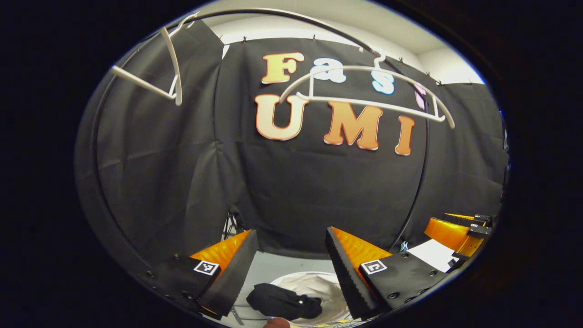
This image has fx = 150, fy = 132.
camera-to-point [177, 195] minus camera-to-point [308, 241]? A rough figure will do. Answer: roughly -351 millimetres
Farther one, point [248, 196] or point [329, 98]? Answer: point [248, 196]
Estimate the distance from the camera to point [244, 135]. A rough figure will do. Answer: roughly 809 millimetres
